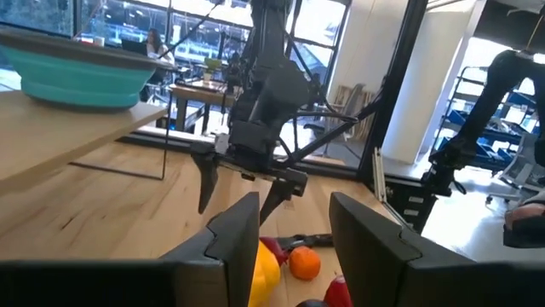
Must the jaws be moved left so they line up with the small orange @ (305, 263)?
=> no
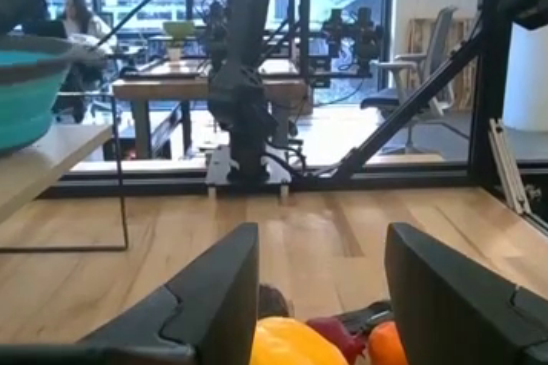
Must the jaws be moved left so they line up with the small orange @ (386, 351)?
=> no
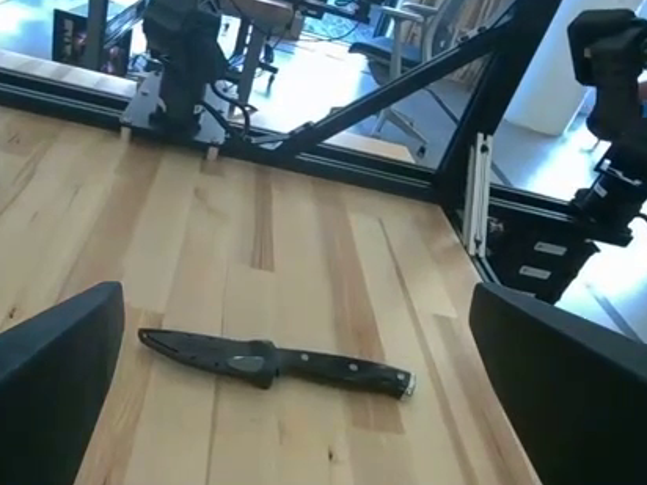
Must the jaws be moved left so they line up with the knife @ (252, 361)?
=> yes
